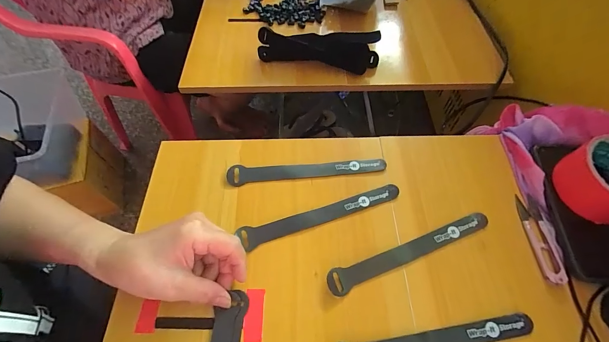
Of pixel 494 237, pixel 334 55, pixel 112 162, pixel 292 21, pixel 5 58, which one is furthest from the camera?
pixel 5 58

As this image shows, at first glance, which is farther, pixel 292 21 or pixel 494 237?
pixel 292 21

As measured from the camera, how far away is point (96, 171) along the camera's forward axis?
2.913ft

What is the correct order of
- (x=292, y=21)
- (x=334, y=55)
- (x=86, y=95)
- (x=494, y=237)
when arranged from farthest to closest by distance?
(x=86, y=95)
(x=292, y=21)
(x=334, y=55)
(x=494, y=237)

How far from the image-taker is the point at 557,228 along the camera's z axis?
334 mm

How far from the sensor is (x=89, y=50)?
684mm

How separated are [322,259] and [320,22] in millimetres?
525

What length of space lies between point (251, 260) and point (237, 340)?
0.247 feet

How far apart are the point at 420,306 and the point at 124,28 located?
0.827 m

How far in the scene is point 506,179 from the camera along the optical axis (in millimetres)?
366

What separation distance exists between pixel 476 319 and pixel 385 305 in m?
0.087

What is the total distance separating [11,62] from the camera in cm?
147.0

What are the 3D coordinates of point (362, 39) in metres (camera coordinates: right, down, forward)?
(0.100, -0.229, 0.513)

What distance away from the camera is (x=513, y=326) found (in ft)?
0.925

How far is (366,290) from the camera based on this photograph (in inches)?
11.80

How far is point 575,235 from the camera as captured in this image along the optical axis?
0.397 metres

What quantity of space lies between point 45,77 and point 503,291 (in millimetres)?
1104

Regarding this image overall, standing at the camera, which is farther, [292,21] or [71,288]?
[292,21]

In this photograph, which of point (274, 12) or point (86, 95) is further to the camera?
point (86, 95)

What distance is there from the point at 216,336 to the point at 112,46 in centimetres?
63.2

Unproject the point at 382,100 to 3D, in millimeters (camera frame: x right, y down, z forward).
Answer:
(296, -268, 1125)

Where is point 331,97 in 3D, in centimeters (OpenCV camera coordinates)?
(10.8, -29.4, 118.5)

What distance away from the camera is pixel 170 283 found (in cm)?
25.1
